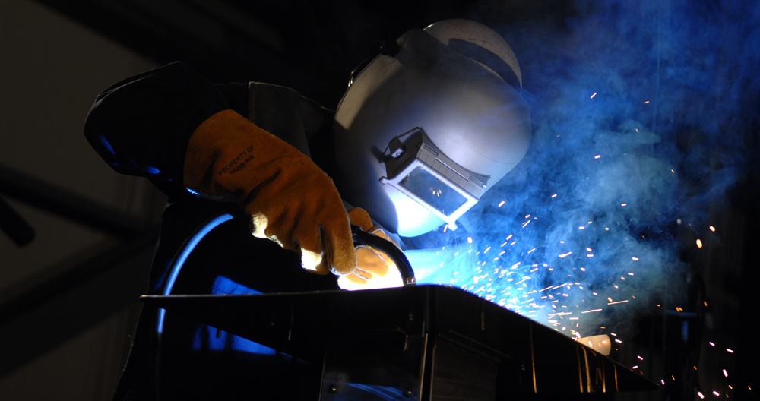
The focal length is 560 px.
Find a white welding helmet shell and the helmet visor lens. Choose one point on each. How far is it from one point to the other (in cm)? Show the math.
White welding helmet shell: pixel (431, 126), depth ≈ 79.7 cm
Helmet visor lens: pixel (433, 191), depth ≈ 82.9 cm
Gap across the image ≈ 9.1 cm
Depth gap = 82.9 − 79.7 = 3.2 cm
Straight-line distance = √(gap across the image² + depth gap²) = √(9.1² + 3.2²) = 9.6 cm
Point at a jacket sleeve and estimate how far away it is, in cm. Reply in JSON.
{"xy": [157, 121], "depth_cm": 64.8}
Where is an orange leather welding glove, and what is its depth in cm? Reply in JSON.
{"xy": [272, 191], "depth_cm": 61.2}
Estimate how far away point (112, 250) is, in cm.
111.6
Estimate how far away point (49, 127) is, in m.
1.058
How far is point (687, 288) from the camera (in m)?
0.796
